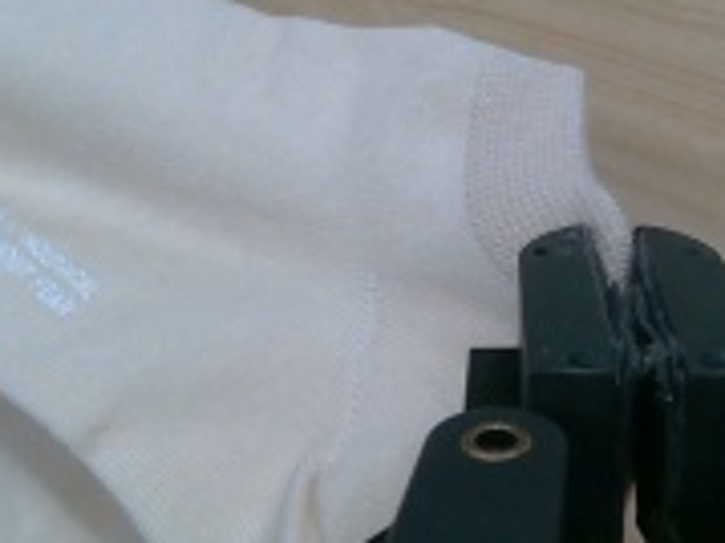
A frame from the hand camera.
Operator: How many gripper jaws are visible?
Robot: There are two gripper jaws.
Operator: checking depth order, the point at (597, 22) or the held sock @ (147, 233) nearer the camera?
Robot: The held sock @ (147, 233)
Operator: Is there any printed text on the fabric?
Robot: Yes, small pale text.
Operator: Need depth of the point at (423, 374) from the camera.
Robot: About 4.2 inches
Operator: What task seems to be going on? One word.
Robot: Folding
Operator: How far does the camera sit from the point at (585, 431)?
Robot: About 2.9 inches
